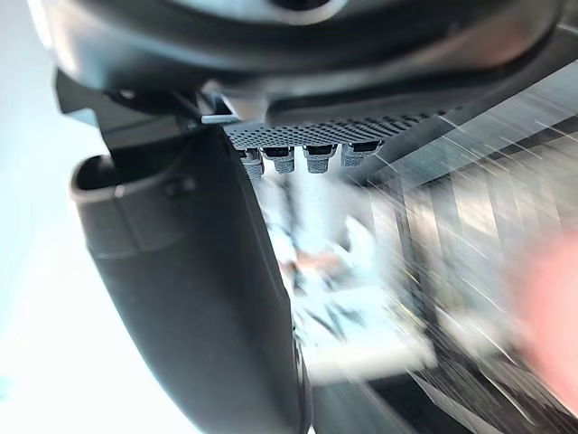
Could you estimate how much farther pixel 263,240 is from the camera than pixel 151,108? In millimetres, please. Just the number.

22

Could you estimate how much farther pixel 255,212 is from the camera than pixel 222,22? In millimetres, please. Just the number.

30

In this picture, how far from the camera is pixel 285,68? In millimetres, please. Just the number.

44

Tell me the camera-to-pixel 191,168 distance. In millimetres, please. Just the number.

51

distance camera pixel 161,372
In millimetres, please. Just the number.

62

